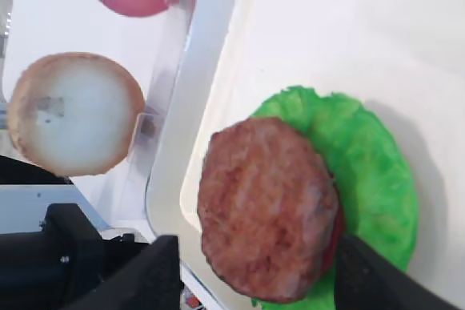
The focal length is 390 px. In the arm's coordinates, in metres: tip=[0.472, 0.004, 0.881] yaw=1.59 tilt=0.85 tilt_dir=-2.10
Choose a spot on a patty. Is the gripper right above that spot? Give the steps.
Patty: at (268, 208)
Spot straight below the gripper: (388, 236)
Error right in the image ≈ -0.037 m
Error up in the image ≈ 0.014 m
Image right, in the arm's axes = (cos(yaw), sin(yaw)) = (cos(1.59), sin(1.59)) = (-0.019, 1.000)
Image up, in the arm's axes = (-sin(yaw), cos(yaw)) = (-1.000, -0.019)
Move = error right × image right + error up × image up = -0.037 × (-0.019, 1.000) + 0.014 × (-1.000, -0.019) = (-0.013, -0.037) m
New position = tip + move = (0.472, 0.004) + (-0.013, -0.037) = (0.459, -0.033) m
Distance to move = √((-0.013)² + (-0.037)²) = 0.039 m
Lined up (within 0.02 m)? 0.039 ≥ 0.02, so no
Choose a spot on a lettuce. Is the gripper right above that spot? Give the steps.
Lettuce: at (376, 177)
Spot straight below the gripper: (388, 236)
Error right in the image ≈ 0.007 m (as if seen from straight overhead; perspective puts the point's pixel left of the landing spot)
Error up in the image ≈ 0.028 m
Image right, in the arm's axes = (cos(yaw), sin(yaw)) = (cos(1.59), sin(1.59)) = (-0.019, 1.000)
Image up, in the arm's axes = (-sin(yaw), cos(yaw)) = (-1.000, -0.019)
Move = error right × image right + error up × image up = 0.007 × (-0.019, 1.000) + 0.028 × (-1.000, -0.019) = (-0.028, 0.006) m
New position = tip + move = (0.472, 0.004) + (-0.028, 0.006) = (0.444, 0.010) m
Distance to move = √((-0.028)² + 0.006²) = 0.029 m
Lined up (within 0.02 m)? 0.029 ≥ 0.02, so no
